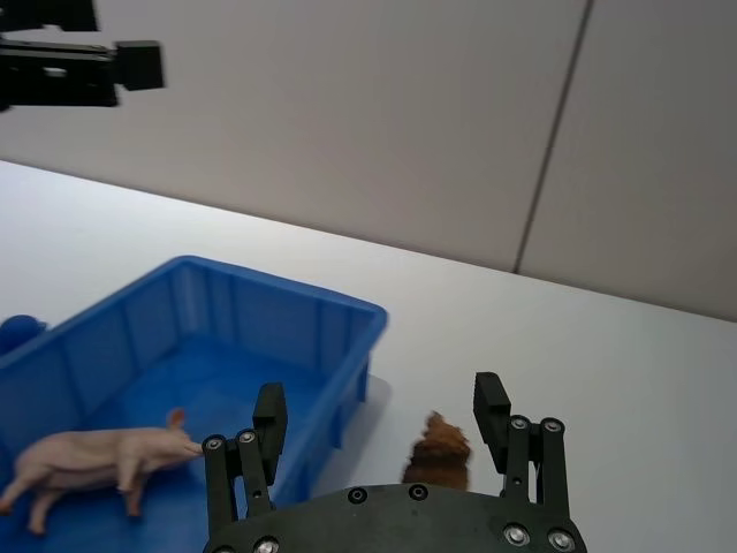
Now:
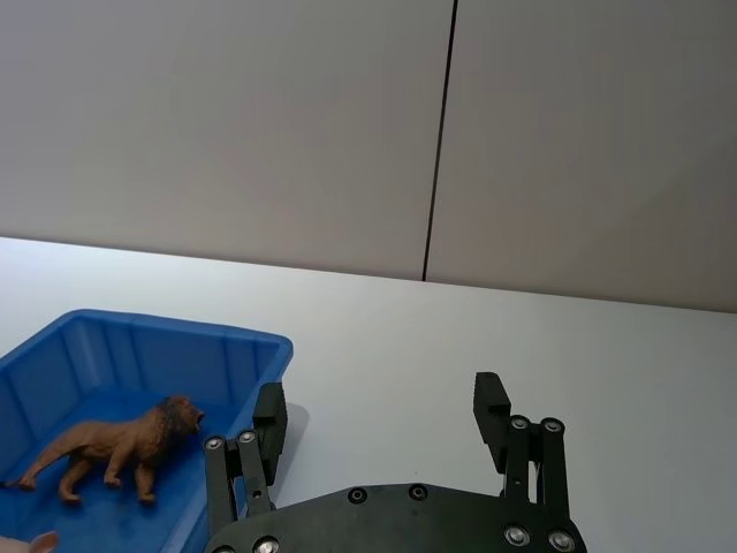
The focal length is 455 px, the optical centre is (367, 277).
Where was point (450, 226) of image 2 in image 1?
[555, 219]
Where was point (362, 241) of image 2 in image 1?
[457, 225]
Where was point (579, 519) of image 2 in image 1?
[685, 552]
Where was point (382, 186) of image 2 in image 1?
[487, 169]
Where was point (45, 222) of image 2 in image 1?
[156, 176]
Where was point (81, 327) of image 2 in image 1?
[187, 272]
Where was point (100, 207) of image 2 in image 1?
[206, 166]
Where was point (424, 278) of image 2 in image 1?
[516, 270]
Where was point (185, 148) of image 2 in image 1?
[293, 113]
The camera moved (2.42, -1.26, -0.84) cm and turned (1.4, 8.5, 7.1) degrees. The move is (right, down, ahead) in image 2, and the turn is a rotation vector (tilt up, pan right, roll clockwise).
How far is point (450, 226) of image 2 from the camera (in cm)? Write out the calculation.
Match in image 1: (555, 219)
Lens distortion: small
Corrected for the turn = (555, 219) rotated by (-1.4, -8.5, -7.1) degrees = (472, 215)
Disparity in x = 472 - 450 = 22 px
Pixels from centre = 472 - 367 = 105 px
Depth = (focal length · move right - pixels from centre · move ahead) / disparity = (455 · 2.42 - 105 · (-0.84)) / 22 = (1101.1 - (-88.2)) / 22 = 1189.3 / 22 = 54.1 cm
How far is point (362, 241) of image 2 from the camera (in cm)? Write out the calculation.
Match in image 1: (457, 225)
Lens distortion: small
Corrected for the turn = (457, 225) rotated by (-1.4, -8.5, -7.1) degrees = (382, 231)
Disparity in x = 382 - 362 = 20 px
Pixels from centre = 382 - 367 = 15 px
Depth = (focal length · move right - pixels from centre · move ahead) / disparity = (455 · 2.42 - 15 · (-0.84)) / 20 = (1101.1 - (-12.6)) / 20 = 1113.7 / 20 = 55.7 cm
